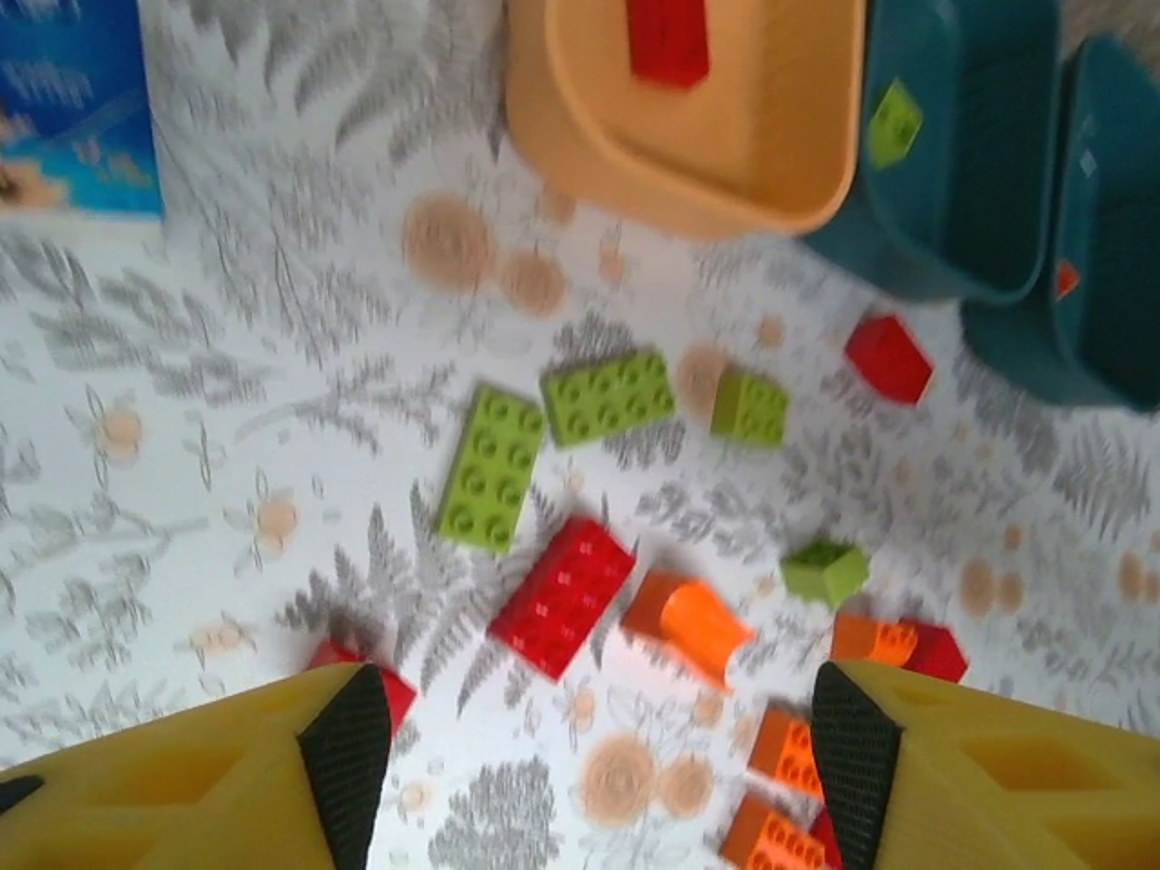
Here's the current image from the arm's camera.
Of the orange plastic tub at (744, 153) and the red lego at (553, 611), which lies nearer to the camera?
It looks like the red lego is nearer.
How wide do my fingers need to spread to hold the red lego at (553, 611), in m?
About 0.035 meters, judging by the image.
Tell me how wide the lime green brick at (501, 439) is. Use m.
Just about 0.033 meters.
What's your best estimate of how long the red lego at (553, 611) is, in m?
It measures roughly 0.061 meters.
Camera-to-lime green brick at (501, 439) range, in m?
That's 0.292 meters.
